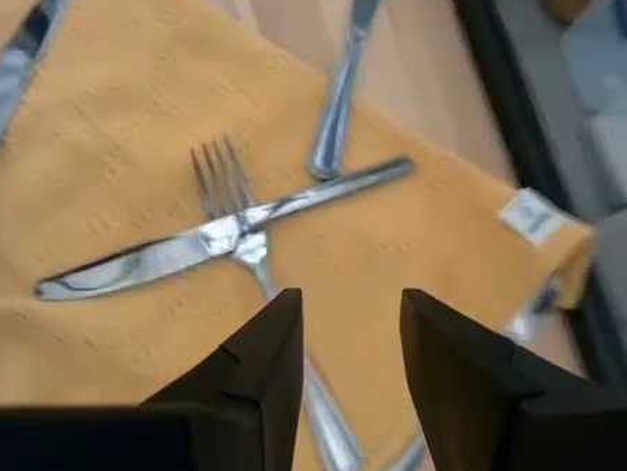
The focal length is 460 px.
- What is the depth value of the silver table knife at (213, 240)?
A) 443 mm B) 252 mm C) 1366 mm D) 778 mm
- B) 252 mm
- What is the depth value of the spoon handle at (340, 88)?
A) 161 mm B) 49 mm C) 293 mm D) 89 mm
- C) 293 mm
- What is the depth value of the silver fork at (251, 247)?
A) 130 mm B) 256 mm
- B) 256 mm
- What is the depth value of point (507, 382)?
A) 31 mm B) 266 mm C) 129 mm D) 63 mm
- D) 63 mm
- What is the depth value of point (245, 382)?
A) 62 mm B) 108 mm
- A) 62 mm
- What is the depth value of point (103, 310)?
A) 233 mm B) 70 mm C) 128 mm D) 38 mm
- A) 233 mm
